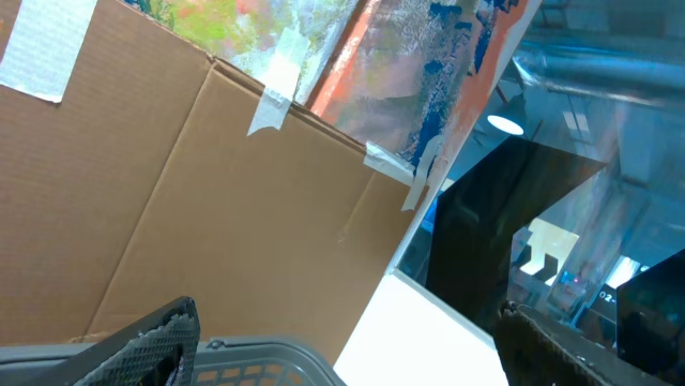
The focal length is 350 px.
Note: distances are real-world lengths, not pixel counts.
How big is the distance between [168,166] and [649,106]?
2.769 feet

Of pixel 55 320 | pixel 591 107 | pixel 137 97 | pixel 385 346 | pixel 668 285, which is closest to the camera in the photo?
pixel 137 97

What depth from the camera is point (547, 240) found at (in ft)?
2.305

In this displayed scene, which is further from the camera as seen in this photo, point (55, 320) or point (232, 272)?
point (232, 272)

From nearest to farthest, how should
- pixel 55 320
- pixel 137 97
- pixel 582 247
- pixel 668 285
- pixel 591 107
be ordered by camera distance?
pixel 137 97, pixel 55 320, pixel 668 285, pixel 582 247, pixel 591 107

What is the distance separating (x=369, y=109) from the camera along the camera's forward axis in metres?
0.644

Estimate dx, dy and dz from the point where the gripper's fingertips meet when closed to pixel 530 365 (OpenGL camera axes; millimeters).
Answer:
(44, -6, 16)

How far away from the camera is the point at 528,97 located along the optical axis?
2.643 feet

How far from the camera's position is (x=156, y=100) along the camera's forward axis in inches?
16.25

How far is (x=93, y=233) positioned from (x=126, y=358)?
44.5 cm

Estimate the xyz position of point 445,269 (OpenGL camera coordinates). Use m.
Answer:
(0.239, -0.181, -0.826)

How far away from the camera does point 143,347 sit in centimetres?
7.1

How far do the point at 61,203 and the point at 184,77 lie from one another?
19.9 centimetres

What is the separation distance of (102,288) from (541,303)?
752mm

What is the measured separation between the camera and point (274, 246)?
620mm

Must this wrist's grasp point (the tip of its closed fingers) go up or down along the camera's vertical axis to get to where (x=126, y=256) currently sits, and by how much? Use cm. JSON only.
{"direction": "down", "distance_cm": 5.1}

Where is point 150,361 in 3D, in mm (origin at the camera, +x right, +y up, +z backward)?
(-42, -36, -74)

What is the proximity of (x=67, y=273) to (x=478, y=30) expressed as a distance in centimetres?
84.8

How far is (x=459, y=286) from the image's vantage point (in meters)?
0.797

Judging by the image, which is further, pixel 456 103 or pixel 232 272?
pixel 456 103

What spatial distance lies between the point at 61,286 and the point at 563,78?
977 mm

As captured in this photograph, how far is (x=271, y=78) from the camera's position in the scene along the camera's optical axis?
50.0 centimetres

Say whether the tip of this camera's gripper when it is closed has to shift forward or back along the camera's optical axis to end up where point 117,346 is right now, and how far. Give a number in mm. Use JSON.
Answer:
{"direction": "back", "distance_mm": 29}

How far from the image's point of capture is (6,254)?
37.5 cm

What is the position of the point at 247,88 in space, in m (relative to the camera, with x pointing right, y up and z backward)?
(-0.135, 0.145, -0.480)

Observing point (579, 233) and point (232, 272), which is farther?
point (579, 233)

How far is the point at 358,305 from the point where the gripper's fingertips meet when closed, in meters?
0.813
